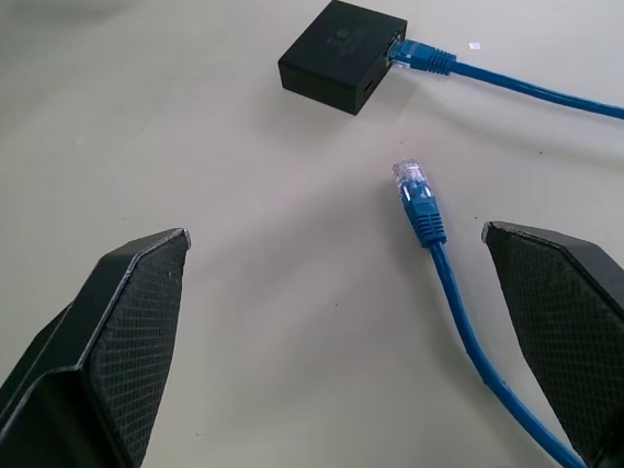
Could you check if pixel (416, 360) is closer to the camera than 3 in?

No.

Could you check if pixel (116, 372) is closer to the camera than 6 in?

Yes.

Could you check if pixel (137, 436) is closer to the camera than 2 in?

No.

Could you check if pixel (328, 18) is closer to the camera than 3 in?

No.

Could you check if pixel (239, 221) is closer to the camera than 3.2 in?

No.

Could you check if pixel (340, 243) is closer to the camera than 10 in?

Yes.

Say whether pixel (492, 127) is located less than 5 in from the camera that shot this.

No.

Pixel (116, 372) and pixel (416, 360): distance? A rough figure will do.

4 in.

